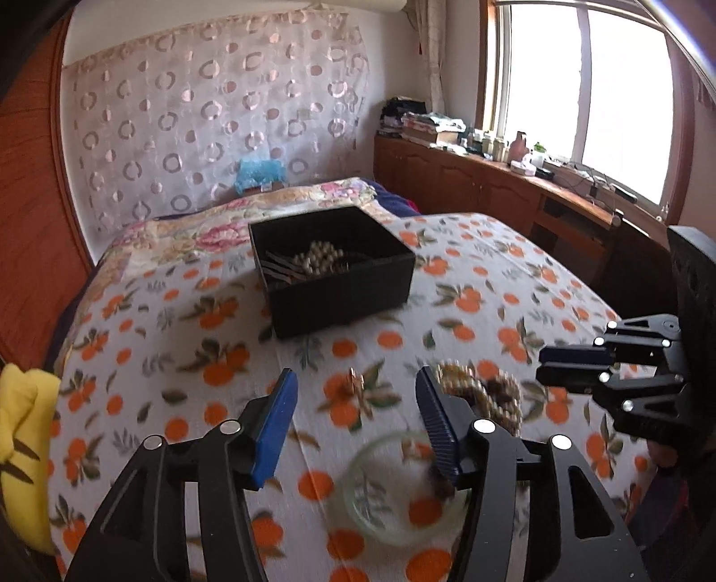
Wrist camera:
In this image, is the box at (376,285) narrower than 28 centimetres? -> Yes
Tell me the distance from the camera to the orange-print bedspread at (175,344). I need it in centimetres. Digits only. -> 21.3
